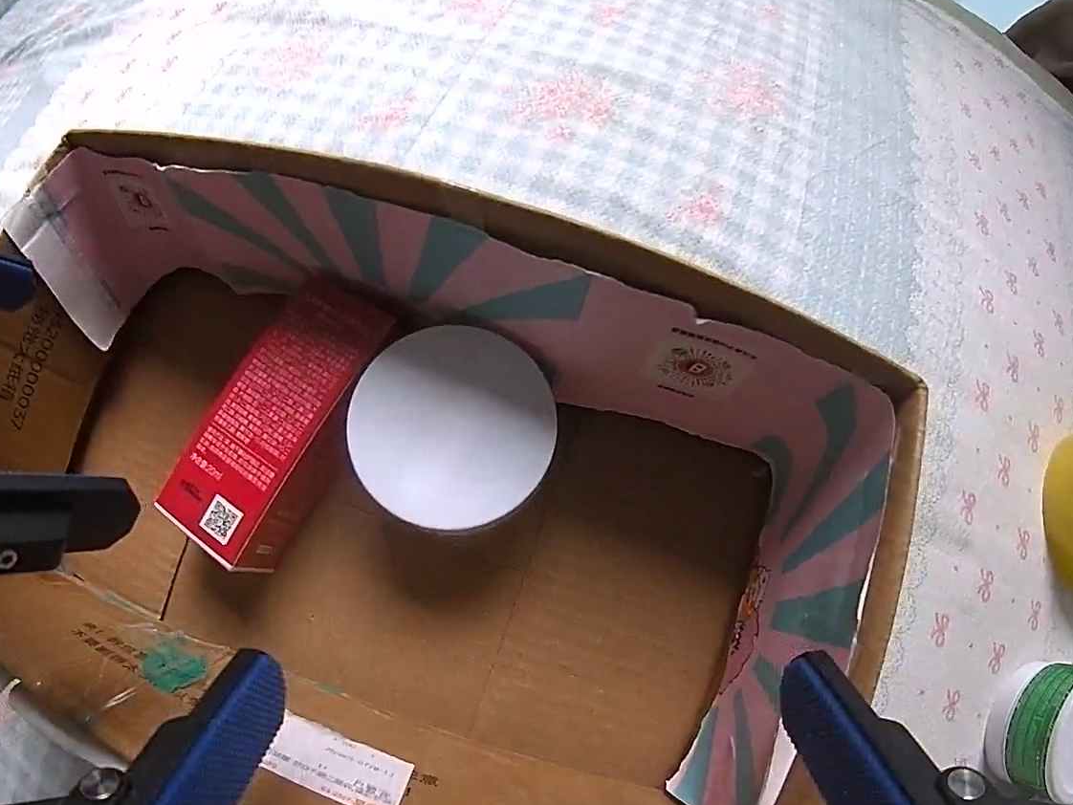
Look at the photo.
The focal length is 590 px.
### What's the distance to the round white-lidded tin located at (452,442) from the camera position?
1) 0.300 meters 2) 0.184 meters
2

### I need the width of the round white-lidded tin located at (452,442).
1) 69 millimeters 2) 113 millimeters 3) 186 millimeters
1

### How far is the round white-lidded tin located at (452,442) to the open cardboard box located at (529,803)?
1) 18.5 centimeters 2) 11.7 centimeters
2

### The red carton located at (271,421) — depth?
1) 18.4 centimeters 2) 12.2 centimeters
1

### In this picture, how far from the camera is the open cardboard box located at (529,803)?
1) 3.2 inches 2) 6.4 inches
2

